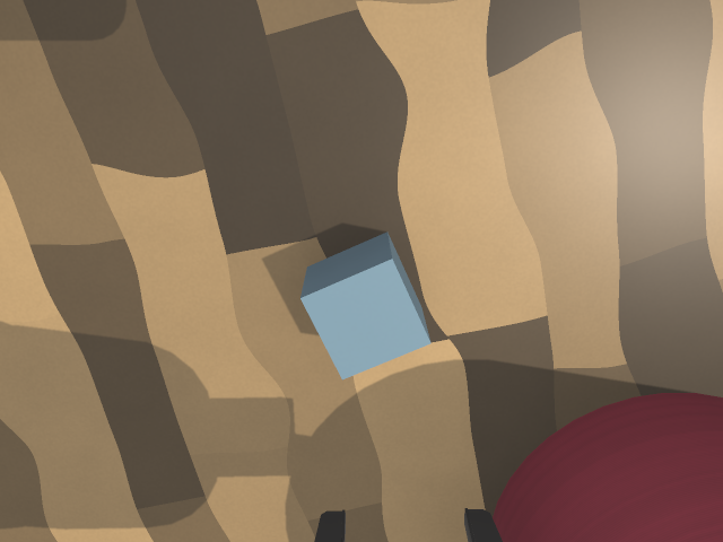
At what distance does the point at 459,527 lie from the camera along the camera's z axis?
17.2cm

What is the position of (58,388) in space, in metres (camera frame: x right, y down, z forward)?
(-0.073, 0.028, 0.158)

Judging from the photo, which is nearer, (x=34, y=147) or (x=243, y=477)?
(x=34, y=147)

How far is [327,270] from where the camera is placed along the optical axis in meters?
0.140

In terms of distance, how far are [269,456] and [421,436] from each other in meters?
0.039

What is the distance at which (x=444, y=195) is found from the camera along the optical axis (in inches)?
5.67

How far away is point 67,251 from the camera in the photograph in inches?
5.80

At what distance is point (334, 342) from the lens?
0.133m

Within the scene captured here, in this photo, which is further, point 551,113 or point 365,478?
point 365,478

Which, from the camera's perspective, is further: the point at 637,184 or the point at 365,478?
the point at 365,478

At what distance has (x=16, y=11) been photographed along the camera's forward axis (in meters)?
0.131

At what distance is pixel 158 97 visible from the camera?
0.137 metres

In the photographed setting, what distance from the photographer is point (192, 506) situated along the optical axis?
0.169 m

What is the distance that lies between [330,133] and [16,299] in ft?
0.268

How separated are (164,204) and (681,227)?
115 mm

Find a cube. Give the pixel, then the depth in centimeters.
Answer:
(364, 306), 13.1 centimeters

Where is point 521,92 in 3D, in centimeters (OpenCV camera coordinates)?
(3.3, -3.7, 13.7)

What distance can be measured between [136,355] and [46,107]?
0.192ft
